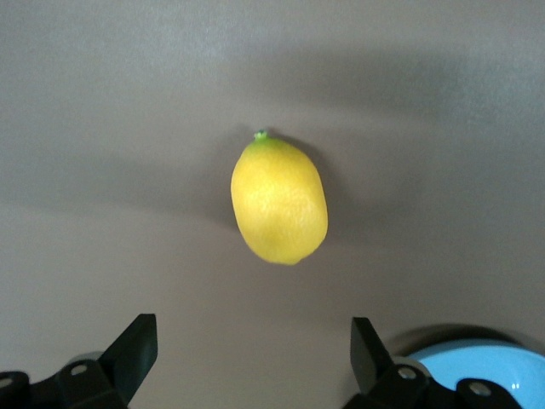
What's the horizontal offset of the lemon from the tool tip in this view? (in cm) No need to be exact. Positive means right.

1

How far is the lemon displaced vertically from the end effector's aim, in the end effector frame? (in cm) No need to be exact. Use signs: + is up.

7

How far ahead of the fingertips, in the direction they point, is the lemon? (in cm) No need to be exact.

5

